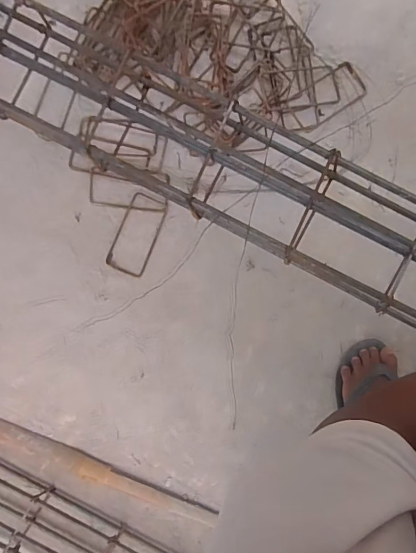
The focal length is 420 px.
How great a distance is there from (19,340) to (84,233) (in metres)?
0.244

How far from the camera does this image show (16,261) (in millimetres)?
868

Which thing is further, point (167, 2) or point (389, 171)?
point (167, 2)

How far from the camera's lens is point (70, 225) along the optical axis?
2.823ft

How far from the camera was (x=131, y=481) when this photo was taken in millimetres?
766

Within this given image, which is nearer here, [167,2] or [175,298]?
[175,298]

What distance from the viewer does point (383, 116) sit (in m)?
0.798

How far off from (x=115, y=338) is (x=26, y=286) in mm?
197

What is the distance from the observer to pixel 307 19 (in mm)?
853

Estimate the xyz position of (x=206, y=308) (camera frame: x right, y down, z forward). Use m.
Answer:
(0.000, 0.066, 0.769)

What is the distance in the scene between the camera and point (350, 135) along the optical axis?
793 mm

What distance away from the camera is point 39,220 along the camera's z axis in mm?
873

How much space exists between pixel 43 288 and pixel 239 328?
0.383 m

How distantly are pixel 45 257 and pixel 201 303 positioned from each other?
31.6 cm

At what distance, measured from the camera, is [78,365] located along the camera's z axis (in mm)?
822

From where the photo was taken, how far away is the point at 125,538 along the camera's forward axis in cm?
74.0

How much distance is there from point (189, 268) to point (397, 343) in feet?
1.336

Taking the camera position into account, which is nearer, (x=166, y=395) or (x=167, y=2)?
(x=166, y=395)

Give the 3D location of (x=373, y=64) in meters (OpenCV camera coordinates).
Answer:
(0.312, -0.383, 0.817)

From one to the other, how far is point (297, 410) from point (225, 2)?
2.532 ft

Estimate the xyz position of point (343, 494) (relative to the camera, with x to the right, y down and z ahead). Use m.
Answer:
(0.080, 0.130, 0.218)
